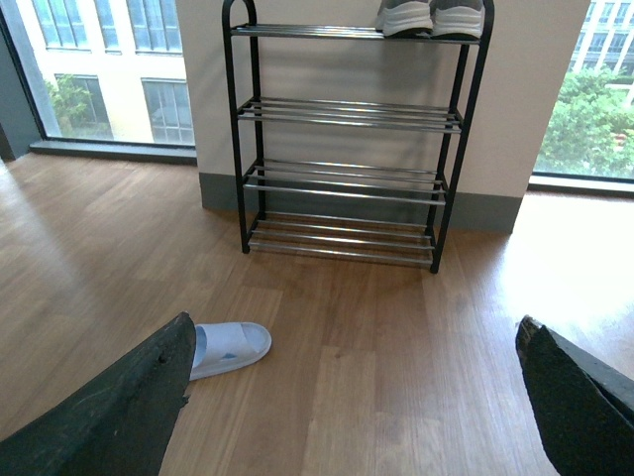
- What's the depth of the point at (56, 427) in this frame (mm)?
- 62 mm
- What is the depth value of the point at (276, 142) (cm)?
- 116.4 cm
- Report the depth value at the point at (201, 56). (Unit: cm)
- 104.3 cm
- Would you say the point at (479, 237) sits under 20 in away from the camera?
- no
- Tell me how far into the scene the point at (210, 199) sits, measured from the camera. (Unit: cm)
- 126.2 cm
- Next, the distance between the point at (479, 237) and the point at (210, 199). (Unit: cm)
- 81.9 cm
